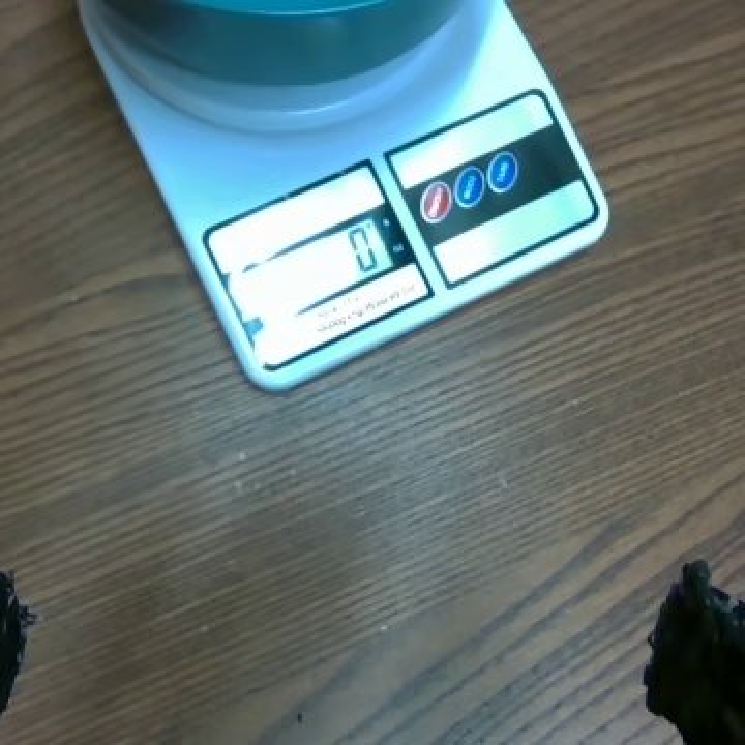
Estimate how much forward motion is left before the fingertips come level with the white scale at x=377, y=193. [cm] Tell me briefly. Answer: Roughly 17.9 cm.
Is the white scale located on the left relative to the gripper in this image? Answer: no
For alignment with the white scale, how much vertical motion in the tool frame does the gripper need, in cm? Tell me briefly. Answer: Should be 2.3 cm up.
